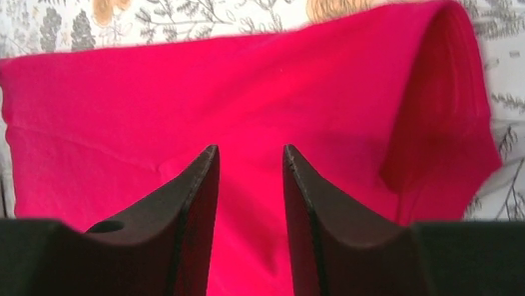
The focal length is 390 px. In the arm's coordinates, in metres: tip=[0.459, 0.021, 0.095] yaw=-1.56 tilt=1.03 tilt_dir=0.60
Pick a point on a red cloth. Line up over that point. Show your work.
Red cloth: at (376, 92)
Where the gripper would land: (345, 131)
Error right in the picture ≈ 0.017 m
Error up in the picture ≈ 0.021 m
Picture right, in the arm's axes = (cos(yaw), sin(yaw)) = (cos(-1.56), sin(-1.56)) = (0.011, -1.000)
Picture up, in the arm's axes = (-sin(yaw), cos(yaw)) = (1.000, 0.011)
Move = error right × picture right + error up × picture up = 0.017 × (0.011, -1.000) + 0.021 × (1.000, 0.011) = (0.021, -0.017) m
Goal = tip + move = (0.459, 0.021) + (0.021, -0.017) = (0.480, 0.004) m
Distance to move = √(0.021² + (-0.017)²) = 0.027 m
Lined up before the move (within 0.02 m)? 0.027 ≥ 0.02, so no
